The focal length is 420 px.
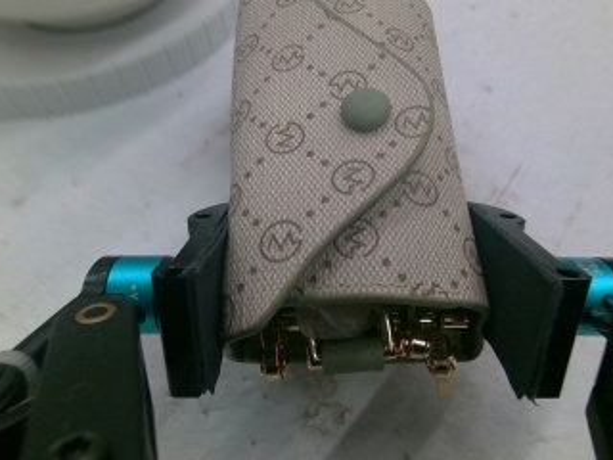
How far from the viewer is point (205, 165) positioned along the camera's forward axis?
0.491 ft

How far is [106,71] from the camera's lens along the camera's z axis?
15.8cm

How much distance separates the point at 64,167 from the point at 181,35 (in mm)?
69

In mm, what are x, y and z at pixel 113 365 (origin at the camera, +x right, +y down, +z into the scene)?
(-25, 18, 55)

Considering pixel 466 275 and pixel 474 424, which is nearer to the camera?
pixel 466 275

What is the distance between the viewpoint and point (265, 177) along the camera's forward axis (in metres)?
0.079

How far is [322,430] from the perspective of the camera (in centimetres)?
10.6

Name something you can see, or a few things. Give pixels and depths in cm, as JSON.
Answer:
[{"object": "beige monogram key case", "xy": [340, 173], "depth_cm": 7.6}]

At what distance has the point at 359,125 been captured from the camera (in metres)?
0.079

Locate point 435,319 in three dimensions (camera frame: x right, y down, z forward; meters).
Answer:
(0.025, 0.017, 0.081)

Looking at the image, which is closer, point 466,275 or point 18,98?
point 466,275

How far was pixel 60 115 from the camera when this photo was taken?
0.535 feet

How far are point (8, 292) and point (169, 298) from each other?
0.090 m

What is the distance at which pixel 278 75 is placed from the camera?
8.8 centimetres

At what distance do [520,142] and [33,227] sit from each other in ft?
0.569

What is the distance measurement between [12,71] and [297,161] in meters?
0.142

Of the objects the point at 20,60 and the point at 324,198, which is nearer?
the point at 324,198

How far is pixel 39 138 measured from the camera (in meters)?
0.158
